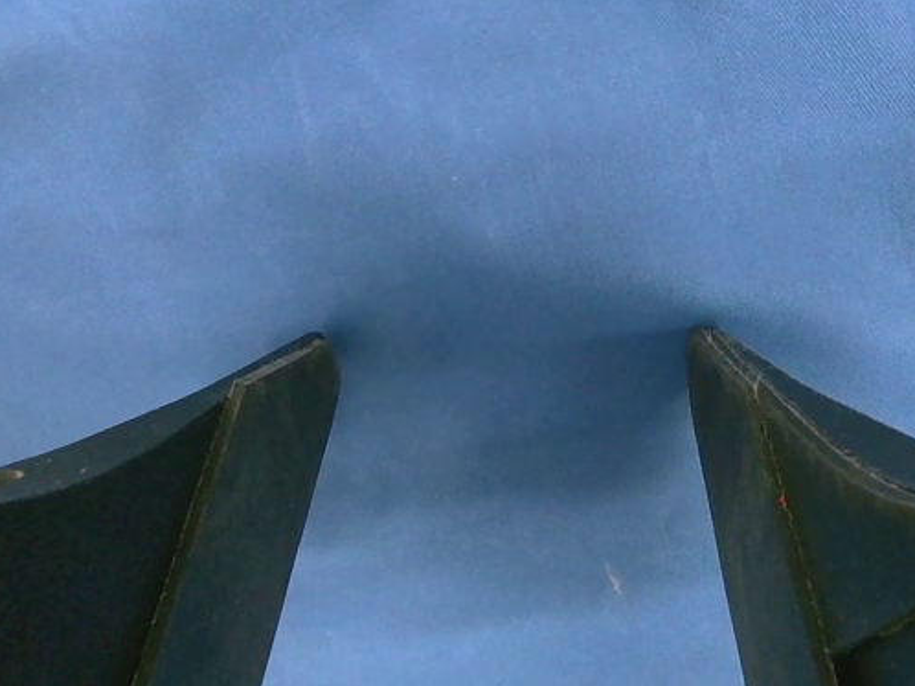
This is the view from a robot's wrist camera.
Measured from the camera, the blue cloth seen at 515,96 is 14.1 centimeters away.
